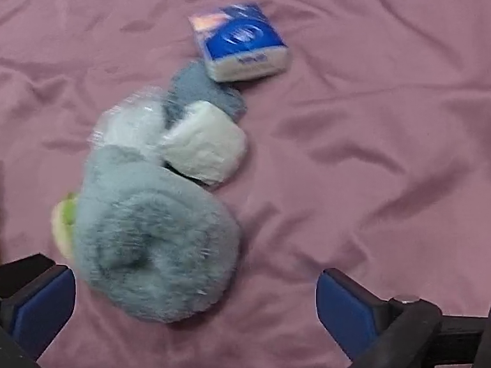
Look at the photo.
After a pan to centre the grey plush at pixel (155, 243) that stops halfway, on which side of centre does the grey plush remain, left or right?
left

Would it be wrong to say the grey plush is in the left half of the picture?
no

